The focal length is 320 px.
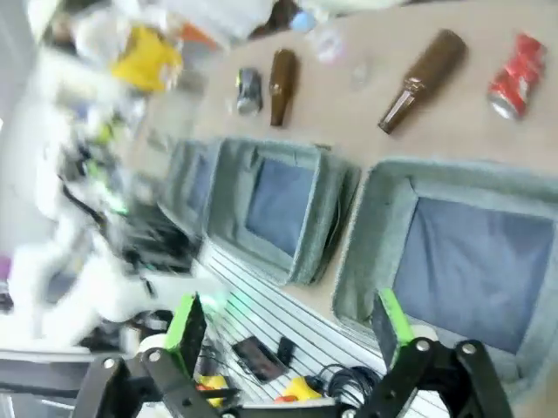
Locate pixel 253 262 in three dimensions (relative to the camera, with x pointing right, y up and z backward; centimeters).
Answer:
(-4.8, -8.6, -56.7)

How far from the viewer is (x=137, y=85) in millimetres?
2027

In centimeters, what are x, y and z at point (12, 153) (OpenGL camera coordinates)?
(-409.5, 94.5, -353.1)

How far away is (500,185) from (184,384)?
365 mm

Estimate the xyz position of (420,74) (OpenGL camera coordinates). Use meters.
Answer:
(0.209, 0.209, -0.404)

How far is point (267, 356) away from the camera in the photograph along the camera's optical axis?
0.691 meters

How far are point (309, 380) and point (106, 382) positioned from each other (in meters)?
0.665

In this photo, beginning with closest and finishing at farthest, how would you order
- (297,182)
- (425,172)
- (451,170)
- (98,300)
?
(451,170), (425,172), (297,182), (98,300)

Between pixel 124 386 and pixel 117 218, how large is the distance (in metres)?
2.437

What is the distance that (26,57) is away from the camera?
127.53 inches

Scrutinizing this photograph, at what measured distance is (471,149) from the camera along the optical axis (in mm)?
371

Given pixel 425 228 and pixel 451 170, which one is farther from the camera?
pixel 425 228

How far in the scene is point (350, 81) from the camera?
1.844ft

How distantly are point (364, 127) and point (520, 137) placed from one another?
0.878 ft

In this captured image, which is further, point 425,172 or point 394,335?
point 425,172

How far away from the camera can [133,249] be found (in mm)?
2281

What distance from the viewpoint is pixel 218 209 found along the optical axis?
68.6cm

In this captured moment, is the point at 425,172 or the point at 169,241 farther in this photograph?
the point at 169,241

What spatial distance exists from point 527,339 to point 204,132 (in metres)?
0.995

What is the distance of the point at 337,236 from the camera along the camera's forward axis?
51.2 cm

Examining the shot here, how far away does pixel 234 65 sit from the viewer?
946 millimetres

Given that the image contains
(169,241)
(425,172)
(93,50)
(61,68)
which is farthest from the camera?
(61,68)

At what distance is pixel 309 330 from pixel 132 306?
525 millimetres
